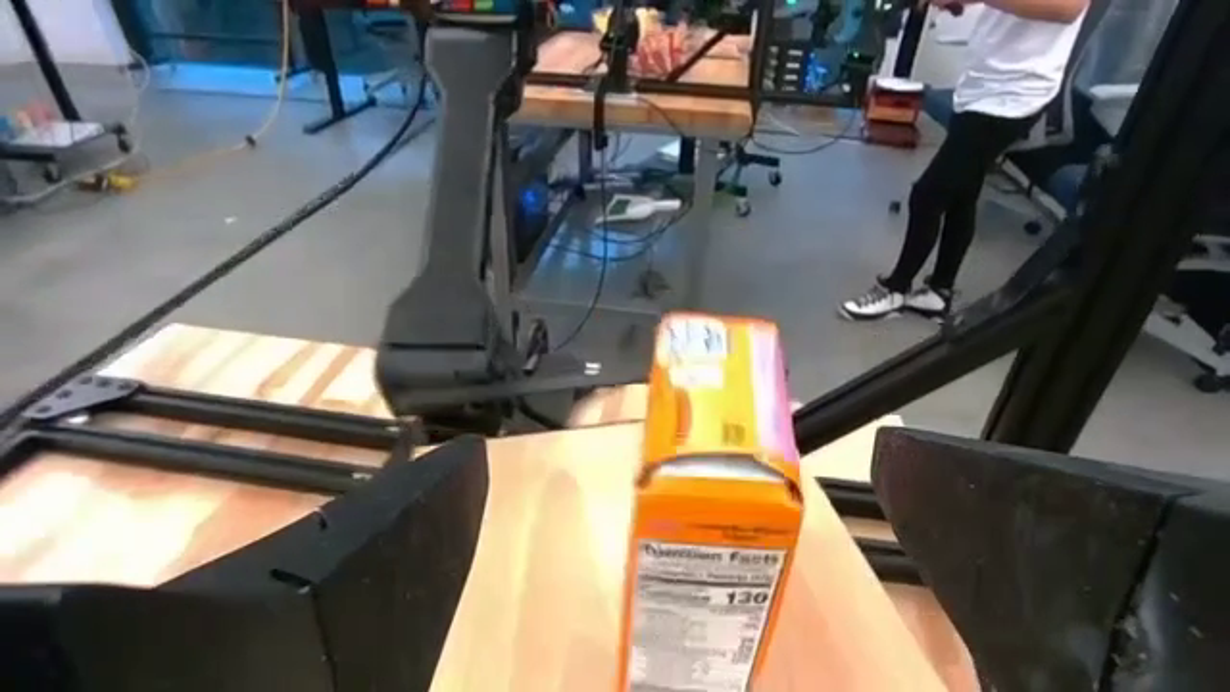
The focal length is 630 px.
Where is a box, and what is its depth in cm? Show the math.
Pixel: (717, 504)
Opposite edges: (637, 498), (801, 518)
Apparent span = √((801 − 637)² + (518 − 498)²) = 165 px
Physical span ≈ 3.5 cm
Distance from the camera = focal length × physical span ÷ apparent span = 630 × 3.5 ÷ 165 = 13.4 cm
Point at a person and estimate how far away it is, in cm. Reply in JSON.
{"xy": [981, 116], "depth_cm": 176.7}
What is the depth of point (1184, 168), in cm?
24.8
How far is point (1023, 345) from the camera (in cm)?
31.2
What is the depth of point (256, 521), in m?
0.454
